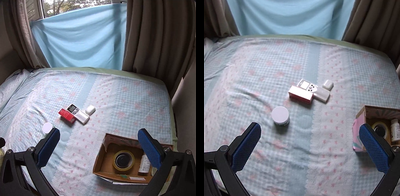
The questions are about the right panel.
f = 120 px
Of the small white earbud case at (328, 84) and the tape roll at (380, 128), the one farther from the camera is the small white earbud case.
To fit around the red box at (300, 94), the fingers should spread 5.3 centimetres.
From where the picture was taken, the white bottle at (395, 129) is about 40.1 centimetres away.
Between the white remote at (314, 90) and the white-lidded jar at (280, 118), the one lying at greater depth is the white remote.
